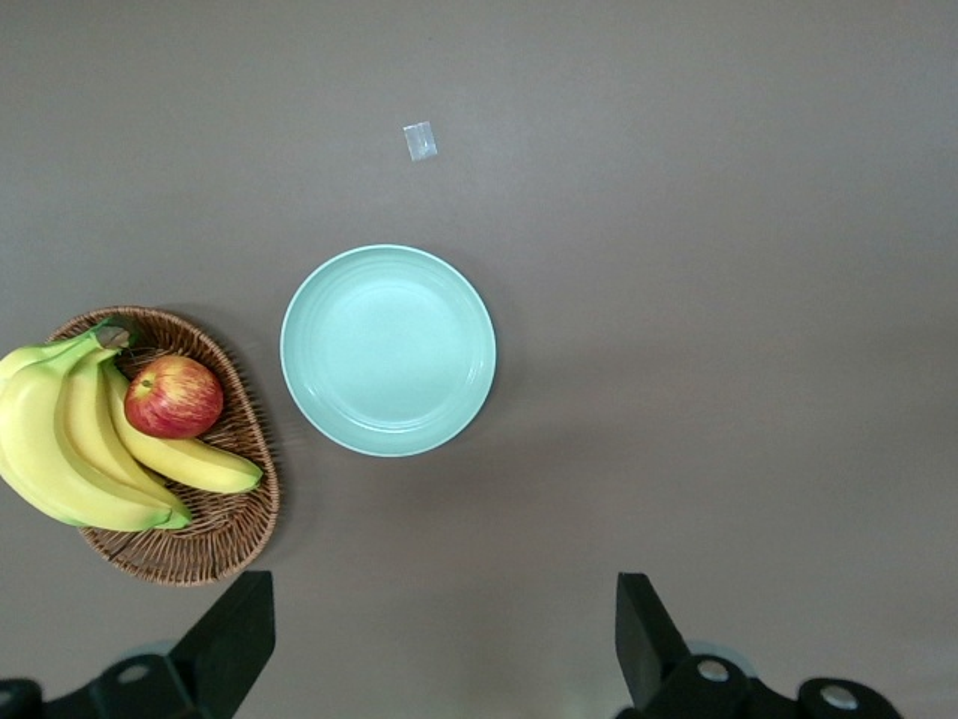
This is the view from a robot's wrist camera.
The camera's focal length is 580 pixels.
[request] left or right to line up w/ the pale mint plate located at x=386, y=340?
[reply] Left.
[request] How much reach is still needed along the approach axis to get level with the pale mint plate?
[reply] 38.6 cm.
